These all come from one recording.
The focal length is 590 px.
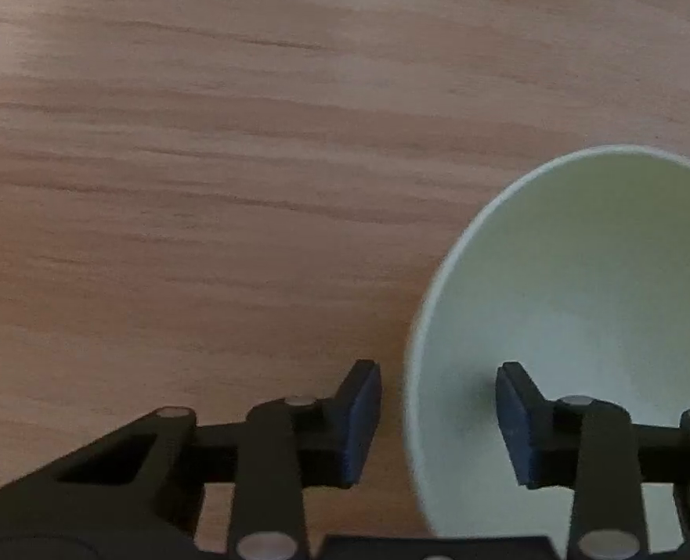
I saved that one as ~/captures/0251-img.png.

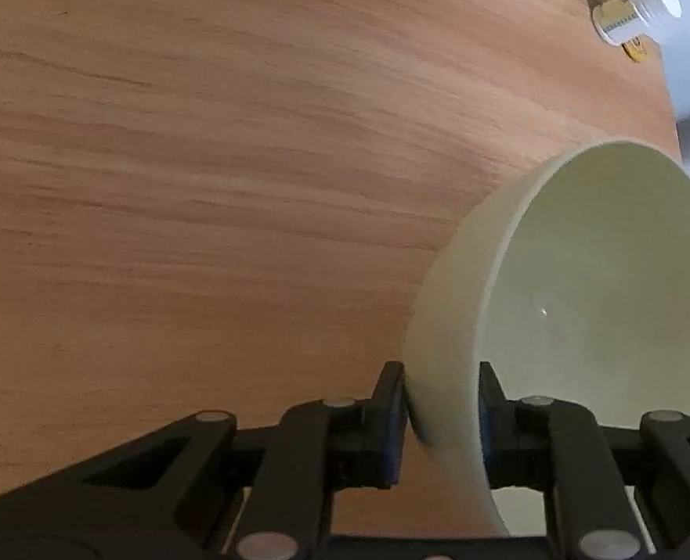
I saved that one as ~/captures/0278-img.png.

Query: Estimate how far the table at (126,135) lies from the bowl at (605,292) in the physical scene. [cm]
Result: Approx. 20.2 cm.
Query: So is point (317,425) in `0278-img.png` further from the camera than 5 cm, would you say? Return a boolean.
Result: True
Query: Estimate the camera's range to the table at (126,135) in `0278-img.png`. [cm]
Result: Approx. 23.6 cm.
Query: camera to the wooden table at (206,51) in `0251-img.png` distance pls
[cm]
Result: Approx. 18.7 cm.
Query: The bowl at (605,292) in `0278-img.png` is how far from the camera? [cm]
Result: Approx. 18.1 cm.
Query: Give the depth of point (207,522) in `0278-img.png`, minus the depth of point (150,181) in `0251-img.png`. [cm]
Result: -10.0 cm.
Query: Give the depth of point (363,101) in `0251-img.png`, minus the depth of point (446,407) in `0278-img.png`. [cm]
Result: 8.4 cm.
